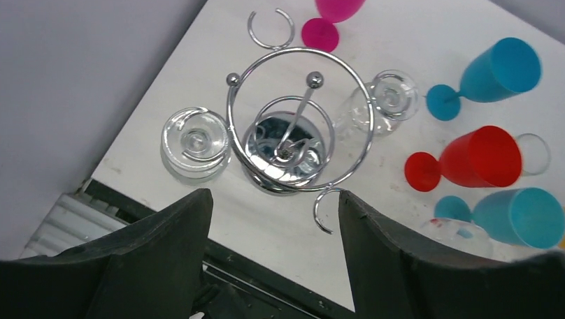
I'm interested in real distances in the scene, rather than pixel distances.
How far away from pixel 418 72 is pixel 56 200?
672mm

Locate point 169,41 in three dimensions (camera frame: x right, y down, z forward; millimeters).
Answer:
(-203, -213, 544)

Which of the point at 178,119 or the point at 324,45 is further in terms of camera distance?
the point at 324,45

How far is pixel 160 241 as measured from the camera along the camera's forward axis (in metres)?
0.09

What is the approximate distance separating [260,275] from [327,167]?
21.5 centimetres

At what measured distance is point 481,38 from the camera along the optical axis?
626 millimetres

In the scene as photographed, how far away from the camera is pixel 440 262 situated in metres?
0.06

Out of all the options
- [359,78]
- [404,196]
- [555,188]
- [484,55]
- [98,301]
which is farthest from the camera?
[555,188]

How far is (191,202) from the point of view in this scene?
0.12 metres

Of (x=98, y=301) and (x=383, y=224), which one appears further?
(x=383, y=224)

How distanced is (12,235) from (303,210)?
16.45 inches

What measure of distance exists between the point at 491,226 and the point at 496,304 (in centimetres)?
46.9

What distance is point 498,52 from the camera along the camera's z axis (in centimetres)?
44.6

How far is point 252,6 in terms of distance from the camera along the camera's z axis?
0.57 m

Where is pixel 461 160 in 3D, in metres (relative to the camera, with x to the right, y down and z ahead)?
(0.245, 0.002, 0.408)

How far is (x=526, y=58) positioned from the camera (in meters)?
0.44

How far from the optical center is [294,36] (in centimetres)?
56.9

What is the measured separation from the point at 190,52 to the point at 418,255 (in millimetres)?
550

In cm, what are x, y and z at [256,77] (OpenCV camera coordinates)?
(-4.6, -14.8, 54.8)

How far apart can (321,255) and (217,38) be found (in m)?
0.43

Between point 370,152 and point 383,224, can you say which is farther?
point 370,152

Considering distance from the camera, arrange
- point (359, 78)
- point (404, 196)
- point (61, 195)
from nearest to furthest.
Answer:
point (359, 78) < point (61, 195) < point (404, 196)

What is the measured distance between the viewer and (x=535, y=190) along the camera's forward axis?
0.40 metres
